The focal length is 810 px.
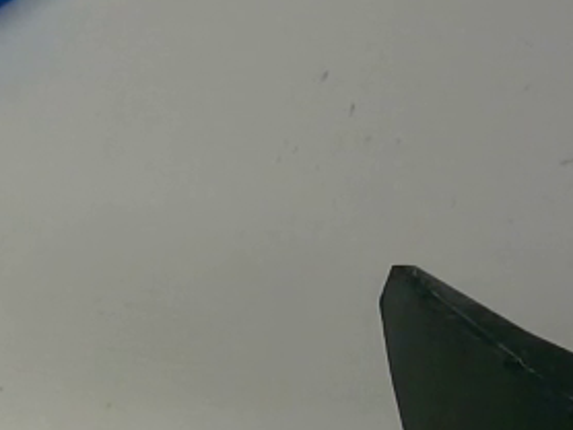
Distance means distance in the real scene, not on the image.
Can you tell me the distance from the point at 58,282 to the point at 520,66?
36.0 centimetres

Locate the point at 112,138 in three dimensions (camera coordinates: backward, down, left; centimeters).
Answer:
(-60.2, -5.8, 13.3)

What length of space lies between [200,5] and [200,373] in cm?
31.3

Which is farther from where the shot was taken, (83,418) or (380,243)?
(380,243)

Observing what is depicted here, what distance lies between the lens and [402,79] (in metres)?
0.602

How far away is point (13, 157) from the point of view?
1.980ft

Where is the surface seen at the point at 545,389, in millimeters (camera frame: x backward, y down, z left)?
(-91, 19, -27)

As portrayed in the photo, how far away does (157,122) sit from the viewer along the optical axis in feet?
1.985

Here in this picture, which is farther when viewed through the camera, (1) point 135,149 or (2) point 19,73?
(2) point 19,73

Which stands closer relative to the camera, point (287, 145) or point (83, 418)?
point (83, 418)

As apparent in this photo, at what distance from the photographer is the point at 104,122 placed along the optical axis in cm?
61.1

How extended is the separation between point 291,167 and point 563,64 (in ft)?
0.673

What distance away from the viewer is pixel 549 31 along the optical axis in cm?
60.8

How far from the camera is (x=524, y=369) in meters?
0.097

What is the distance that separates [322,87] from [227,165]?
0.308 ft

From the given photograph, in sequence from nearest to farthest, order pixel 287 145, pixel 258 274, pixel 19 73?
1. pixel 258 274
2. pixel 287 145
3. pixel 19 73

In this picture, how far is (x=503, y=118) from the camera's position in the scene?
0.576m

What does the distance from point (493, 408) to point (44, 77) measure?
1.961 feet

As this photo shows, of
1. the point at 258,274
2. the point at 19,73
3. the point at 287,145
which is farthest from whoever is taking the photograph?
the point at 19,73

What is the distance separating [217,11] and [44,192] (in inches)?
8.12

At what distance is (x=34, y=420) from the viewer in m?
0.501

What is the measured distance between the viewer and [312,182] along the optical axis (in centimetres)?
56.7

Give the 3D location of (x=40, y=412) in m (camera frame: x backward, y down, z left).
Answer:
(-0.503, 0.126, 0.156)
